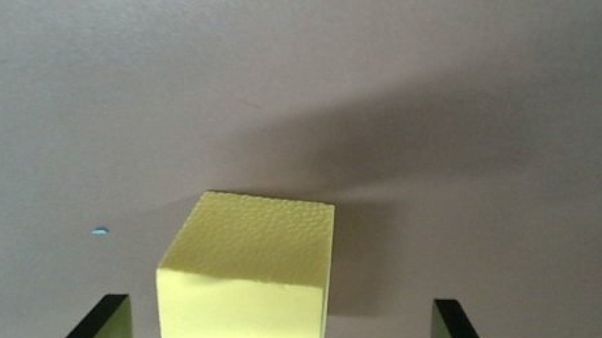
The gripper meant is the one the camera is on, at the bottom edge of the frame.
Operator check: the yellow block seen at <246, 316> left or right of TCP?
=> For the yellow block seen at <246, 316>, it's left.
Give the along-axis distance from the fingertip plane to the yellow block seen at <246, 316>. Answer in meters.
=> Approx. 0.015m.
